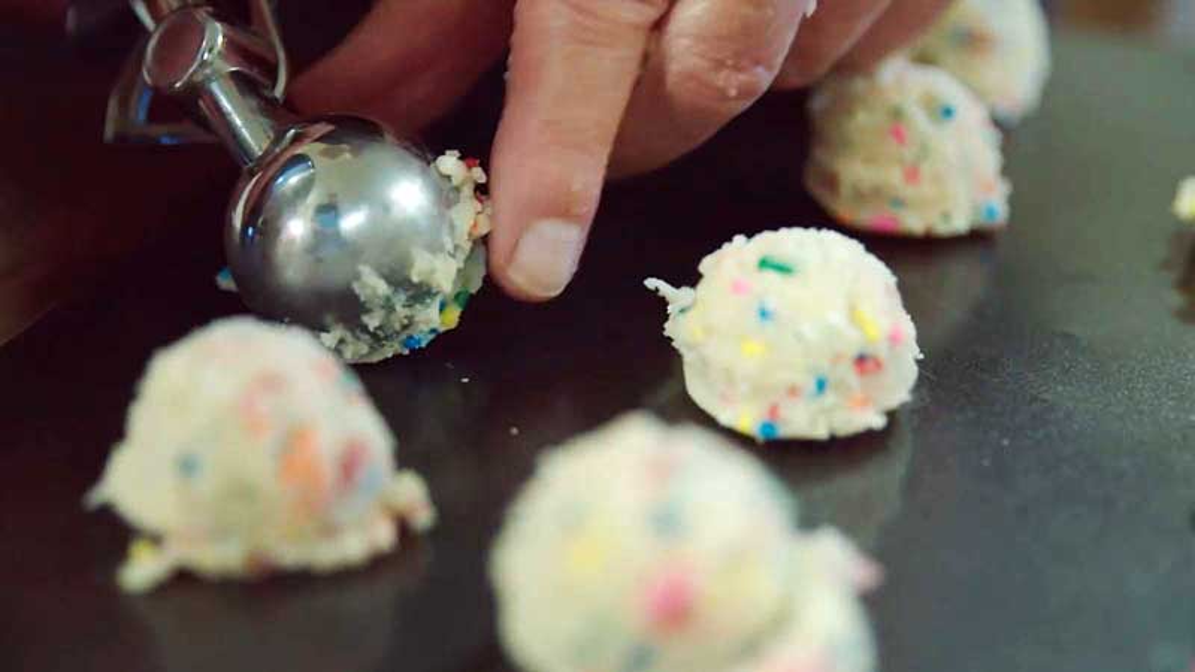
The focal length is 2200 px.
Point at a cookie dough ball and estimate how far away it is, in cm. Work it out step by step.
Position in the image: (256, 462)
Edge pixels: (112, 453), (420, 480)
Apparent size = √((420 - 112)² + (480 - 453)²) = 309 px
Physical size ≈ 4.0 cm
Depth = focal length × physical size / apparent size = 2200 × 4.0 / 309 = 28.5 cm
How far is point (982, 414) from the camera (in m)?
0.327
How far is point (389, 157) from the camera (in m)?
0.321
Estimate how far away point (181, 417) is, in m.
0.281
